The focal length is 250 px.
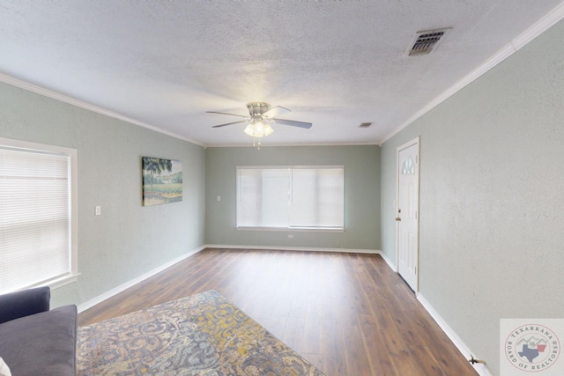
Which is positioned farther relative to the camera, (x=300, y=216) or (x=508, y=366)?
(x=300, y=216)

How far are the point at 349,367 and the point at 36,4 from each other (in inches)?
125

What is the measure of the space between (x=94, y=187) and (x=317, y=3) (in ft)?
10.9

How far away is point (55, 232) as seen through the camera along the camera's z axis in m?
2.76

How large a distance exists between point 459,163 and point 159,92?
307 centimetres

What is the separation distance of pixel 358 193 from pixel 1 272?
5.51 meters

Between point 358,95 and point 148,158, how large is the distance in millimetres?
3343

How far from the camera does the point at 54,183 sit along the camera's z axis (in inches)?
108

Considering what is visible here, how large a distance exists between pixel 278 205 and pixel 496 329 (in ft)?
14.6

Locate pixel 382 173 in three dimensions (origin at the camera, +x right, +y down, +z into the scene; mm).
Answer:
(2196, -310, 5496)

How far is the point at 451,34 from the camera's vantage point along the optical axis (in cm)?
159

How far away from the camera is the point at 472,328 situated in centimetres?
213

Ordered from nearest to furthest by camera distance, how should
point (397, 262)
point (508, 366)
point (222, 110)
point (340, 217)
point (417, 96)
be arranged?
point (508, 366) → point (417, 96) → point (222, 110) → point (397, 262) → point (340, 217)

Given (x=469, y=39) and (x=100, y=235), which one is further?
(x=100, y=235)

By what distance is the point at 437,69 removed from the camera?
6.81ft

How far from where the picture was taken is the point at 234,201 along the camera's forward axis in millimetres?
6047

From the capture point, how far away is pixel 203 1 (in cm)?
130

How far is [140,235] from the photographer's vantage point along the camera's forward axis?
398 cm

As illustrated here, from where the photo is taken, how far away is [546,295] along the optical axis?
1442mm

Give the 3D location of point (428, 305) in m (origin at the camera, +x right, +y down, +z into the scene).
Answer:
(1.76, 1.42, 3.01)

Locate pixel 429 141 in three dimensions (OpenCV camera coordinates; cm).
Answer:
(178, -56, 303)

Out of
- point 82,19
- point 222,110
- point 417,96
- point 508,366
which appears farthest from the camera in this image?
point 222,110
